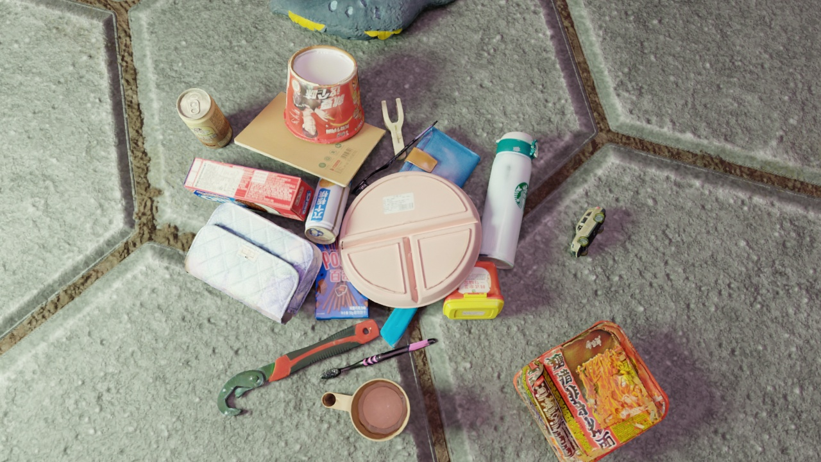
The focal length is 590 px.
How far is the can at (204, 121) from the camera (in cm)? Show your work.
Edges: (184, 90), (224, 146)
True size parallel to the image plane ≈ 11.3 cm
Apparent size = sqrt((224 - 184)^2 + (146 - 90)^2) = 69 px
Depth = focal length * true size / apparent size = 590 * 11.3 / 69 = 96.6 cm
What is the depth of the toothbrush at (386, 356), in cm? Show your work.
Edges: (320, 377), (436, 338)
True size parallel to the image plane ≈ 19.2 cm
Apparent size = sqrt((436 - 320)^2 + (377 - 338)^2) = 122 px
Depth = focal length * true size / apparent size = 590 * 19.2 / 122 = 92.9 cm
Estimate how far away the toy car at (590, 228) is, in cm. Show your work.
Edges: (602, 207), (571, 254)
True size parallel to the image plane ≈ 9.1 cm
Apparent size = sqrt((602 - 571)^2 + (254 - 207)^2) = 56 px
Depth = focal length * true size / apparent size = 590 * 9.1 / 56 = 95.9 cm
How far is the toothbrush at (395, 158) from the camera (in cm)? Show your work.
Edges: (352, 194), (435, 121)
True size parallel to the image plane ≈ 18.6 cm
Apparent size = sqrt((435 - 352)^2 + (194 - 121)^2) = 111 px
Depth = focal length * true size / apparent size = 590 * 18.6 / 111 = 98.9 cm
